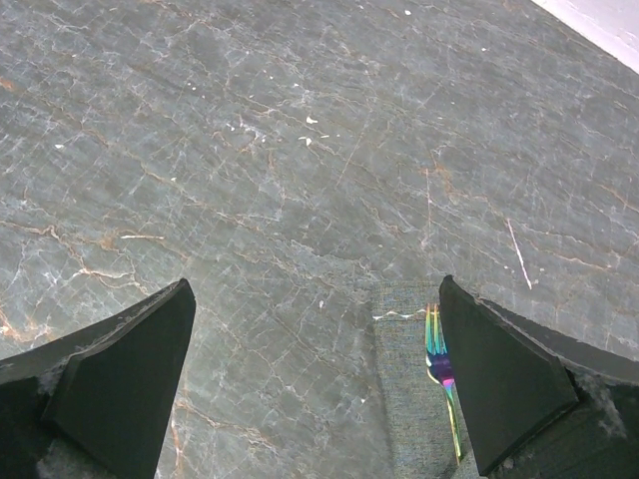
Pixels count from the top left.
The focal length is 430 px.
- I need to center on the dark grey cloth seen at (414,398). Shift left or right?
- right
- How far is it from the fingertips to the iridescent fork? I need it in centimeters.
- 20.5 centimeters
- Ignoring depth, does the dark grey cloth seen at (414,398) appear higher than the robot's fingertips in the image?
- no
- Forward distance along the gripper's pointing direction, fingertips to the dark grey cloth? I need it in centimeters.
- 2.7 centimeters
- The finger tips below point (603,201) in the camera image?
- yes
